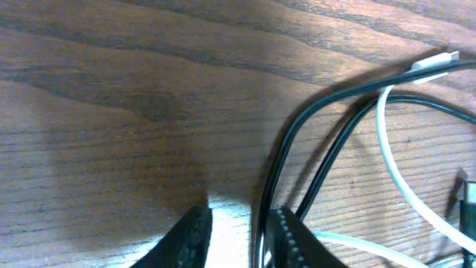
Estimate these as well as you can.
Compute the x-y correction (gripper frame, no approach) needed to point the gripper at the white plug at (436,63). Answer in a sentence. Move the gripper 9.7cm right and 5.2cm up.
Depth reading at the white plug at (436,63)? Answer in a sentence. That's 11.7cm.
